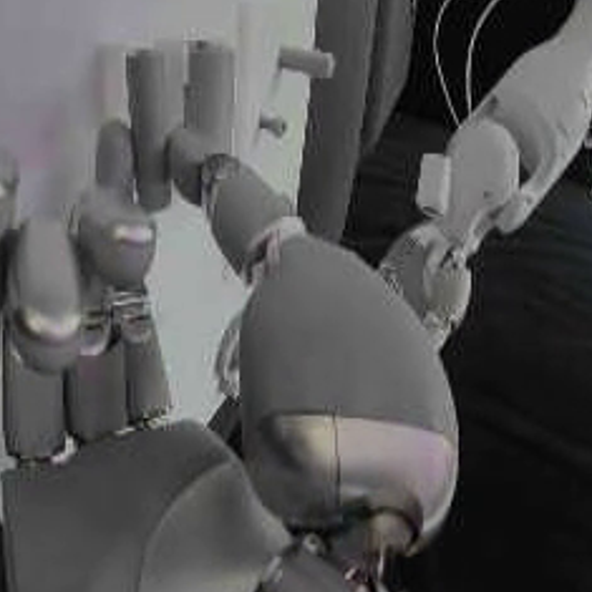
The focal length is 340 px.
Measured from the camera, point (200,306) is 25.2 centimetres away.
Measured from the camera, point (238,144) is 22.2 centimetres away.
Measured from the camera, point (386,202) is 201.6 centimetres away.
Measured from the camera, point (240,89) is 20.2 centimetres away.
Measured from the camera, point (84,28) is 9.1 centimetres away.
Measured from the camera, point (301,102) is 31.3 centimetres away.
